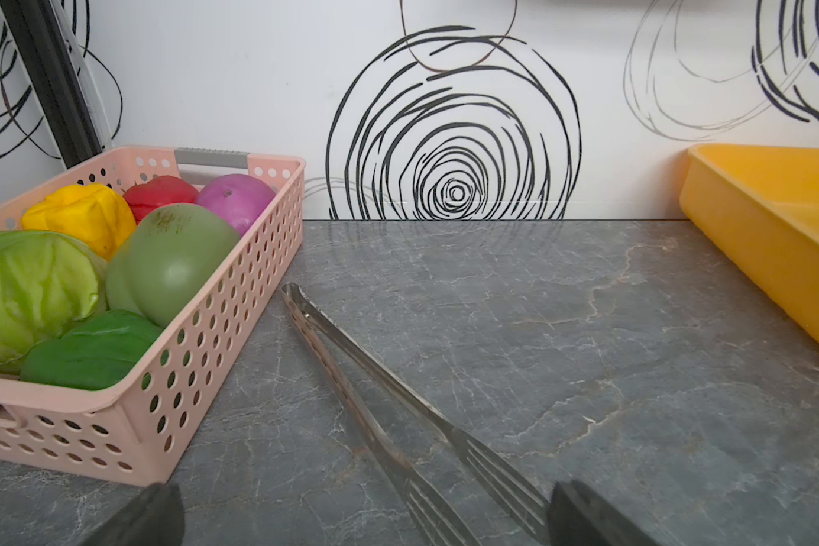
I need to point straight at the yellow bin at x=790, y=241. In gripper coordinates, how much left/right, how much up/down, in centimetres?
Right: 34.8 centimetres, then down: 3.5 centimetres.
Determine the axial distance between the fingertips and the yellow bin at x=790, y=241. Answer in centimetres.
~23.5 centimetres.
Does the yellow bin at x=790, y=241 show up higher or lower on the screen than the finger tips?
Higher.
